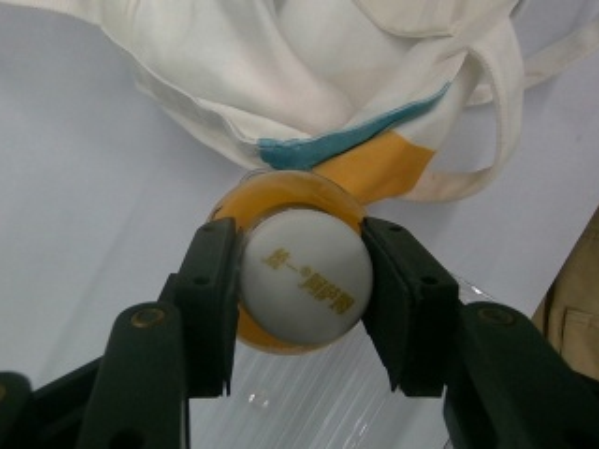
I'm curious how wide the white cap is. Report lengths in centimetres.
2.9 cm
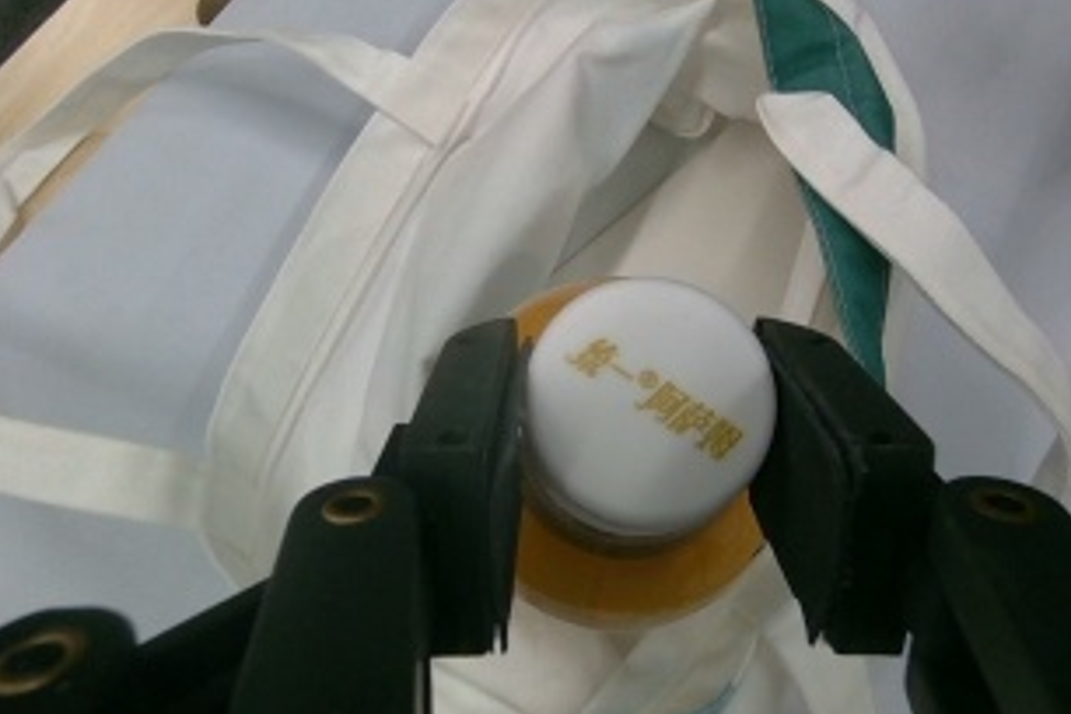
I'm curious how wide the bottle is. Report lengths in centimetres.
2.9 cm
